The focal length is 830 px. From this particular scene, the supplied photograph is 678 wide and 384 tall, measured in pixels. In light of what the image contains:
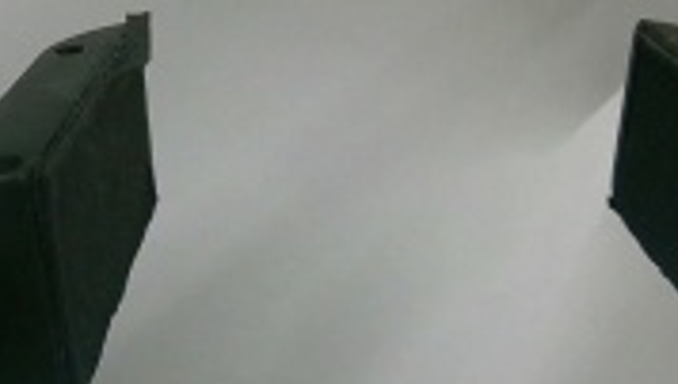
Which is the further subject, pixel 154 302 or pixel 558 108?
pixel 558 108

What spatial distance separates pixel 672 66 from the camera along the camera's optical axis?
0.078 metres

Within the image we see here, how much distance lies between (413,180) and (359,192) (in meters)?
0.013

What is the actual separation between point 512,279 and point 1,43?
0.119 meters

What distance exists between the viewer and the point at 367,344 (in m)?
0.168

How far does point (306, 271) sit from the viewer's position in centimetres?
17.0

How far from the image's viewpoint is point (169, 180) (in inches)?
6.65

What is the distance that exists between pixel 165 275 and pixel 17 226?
9.8cm

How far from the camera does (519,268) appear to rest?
183mm

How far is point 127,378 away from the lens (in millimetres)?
154

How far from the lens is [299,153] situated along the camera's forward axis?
0.179 meters

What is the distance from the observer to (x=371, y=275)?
0.569 ft

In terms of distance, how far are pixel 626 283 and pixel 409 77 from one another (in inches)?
2.66

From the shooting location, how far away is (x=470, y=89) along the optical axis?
7.72 inches

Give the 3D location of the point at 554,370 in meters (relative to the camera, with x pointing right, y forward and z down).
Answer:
(0.045, 0.177, 0.037)

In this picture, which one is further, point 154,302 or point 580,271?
point 580,271

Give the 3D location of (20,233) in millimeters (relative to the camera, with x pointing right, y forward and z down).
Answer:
(-25, 66, 3)

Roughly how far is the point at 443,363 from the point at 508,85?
7.0cm

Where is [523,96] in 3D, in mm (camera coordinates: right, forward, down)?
(45, 199, -23)
